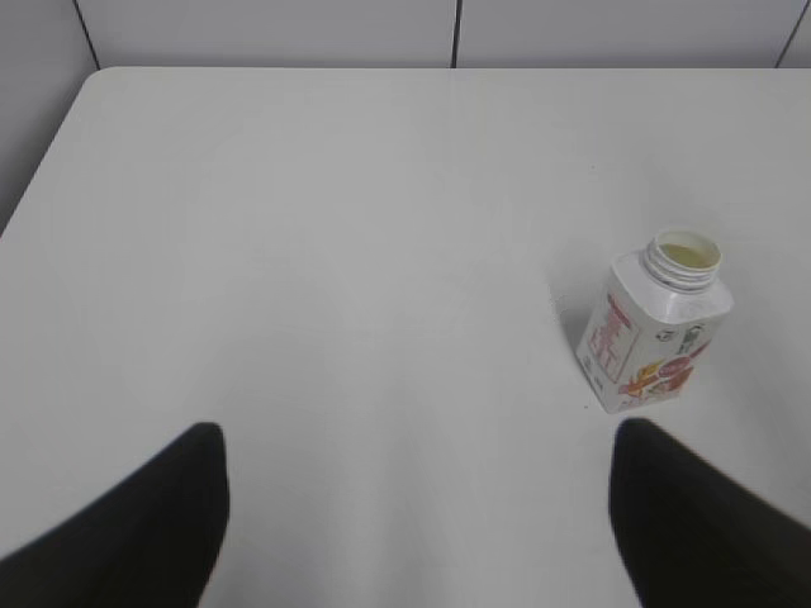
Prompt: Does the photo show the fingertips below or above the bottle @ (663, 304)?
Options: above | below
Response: below

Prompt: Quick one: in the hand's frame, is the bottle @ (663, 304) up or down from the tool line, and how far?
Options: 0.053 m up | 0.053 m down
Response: 0.053 m down

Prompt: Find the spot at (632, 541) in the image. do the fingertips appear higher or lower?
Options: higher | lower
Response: higher

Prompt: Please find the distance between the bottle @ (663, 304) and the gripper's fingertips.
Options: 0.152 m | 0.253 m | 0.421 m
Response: 0.253 m

